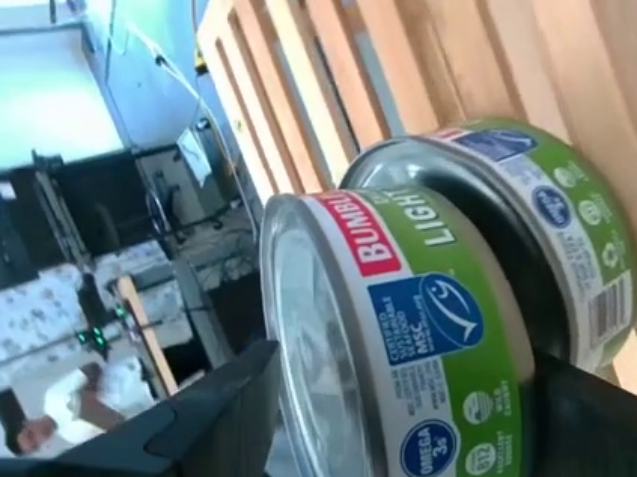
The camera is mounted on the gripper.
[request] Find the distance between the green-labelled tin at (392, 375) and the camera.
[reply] Approximately 0.077 meters.
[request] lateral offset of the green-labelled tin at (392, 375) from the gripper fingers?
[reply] 0.004 meters to the left.
